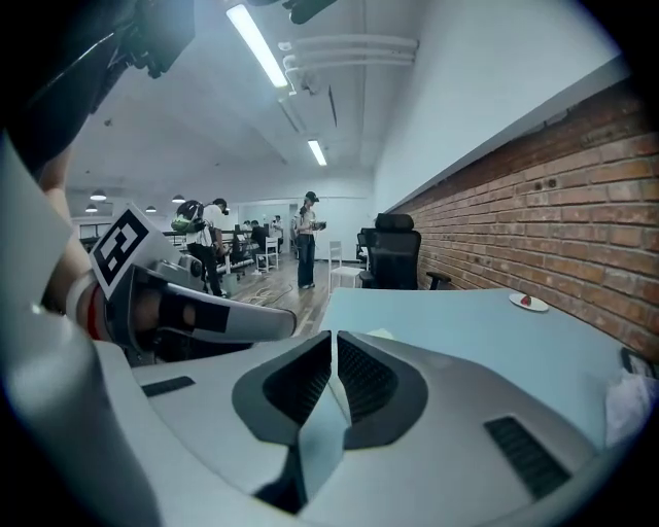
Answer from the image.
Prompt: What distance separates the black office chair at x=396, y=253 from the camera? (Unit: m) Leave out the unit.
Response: 1.32

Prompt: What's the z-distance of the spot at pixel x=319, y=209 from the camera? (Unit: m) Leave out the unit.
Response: 4.80

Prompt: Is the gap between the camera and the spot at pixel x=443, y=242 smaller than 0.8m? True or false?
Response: False

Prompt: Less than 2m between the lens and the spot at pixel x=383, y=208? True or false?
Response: False

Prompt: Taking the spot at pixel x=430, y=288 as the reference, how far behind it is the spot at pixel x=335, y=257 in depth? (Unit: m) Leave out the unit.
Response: 1.21

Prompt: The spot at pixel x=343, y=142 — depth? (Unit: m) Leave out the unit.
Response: 3.22

